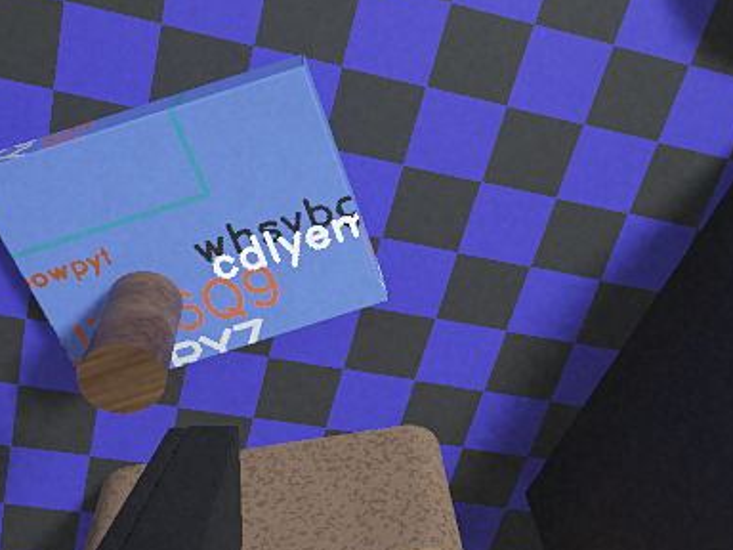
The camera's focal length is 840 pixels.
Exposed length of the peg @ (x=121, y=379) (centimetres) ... 2.4
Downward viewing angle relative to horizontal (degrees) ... 60
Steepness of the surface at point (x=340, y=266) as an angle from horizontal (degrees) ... 0
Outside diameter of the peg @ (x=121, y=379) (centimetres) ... 1.4
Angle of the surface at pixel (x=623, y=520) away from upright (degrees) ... 0
